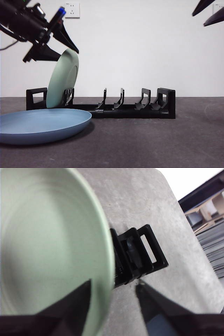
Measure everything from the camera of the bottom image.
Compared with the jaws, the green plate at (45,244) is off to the left.
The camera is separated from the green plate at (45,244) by 0.18 metres.
